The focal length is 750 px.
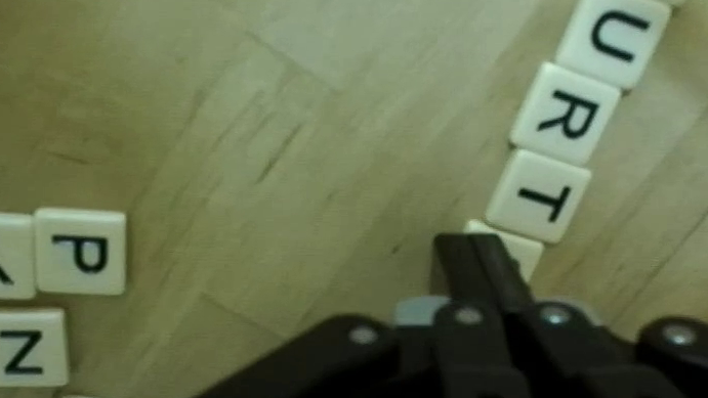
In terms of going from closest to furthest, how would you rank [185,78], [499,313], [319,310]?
1. [499,313]
2. [185,78]
3. [319,310]

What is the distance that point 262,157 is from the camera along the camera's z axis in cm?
16.0

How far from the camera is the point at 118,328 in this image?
0.170 meters

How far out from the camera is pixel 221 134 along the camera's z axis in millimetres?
157

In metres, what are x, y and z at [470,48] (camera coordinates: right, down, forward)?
(0.024, -0.031, 0.158)

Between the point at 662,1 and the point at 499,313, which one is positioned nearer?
the point at 499,313

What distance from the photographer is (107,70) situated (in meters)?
0.149

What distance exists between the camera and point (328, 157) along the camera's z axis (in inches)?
6.39

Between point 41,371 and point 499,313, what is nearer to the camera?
point 499,313

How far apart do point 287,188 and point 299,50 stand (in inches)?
1.19

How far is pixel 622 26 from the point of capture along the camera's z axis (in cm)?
15.7

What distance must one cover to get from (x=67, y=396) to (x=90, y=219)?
48 millimetres

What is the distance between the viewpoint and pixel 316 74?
15.6 centimetres

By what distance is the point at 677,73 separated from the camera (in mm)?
166

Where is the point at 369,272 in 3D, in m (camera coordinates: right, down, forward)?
(0.003, 0.017, 0.174)

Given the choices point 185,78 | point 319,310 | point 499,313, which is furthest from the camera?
point 319,310

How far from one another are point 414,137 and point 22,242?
0.086 meters

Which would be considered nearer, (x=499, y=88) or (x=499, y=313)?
(x=499, y=313)

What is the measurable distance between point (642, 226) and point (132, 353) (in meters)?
0.123

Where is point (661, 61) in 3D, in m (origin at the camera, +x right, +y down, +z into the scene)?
(0.066, -0.030, 0.165)

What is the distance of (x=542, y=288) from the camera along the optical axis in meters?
0.182

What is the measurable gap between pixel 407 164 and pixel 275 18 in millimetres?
42
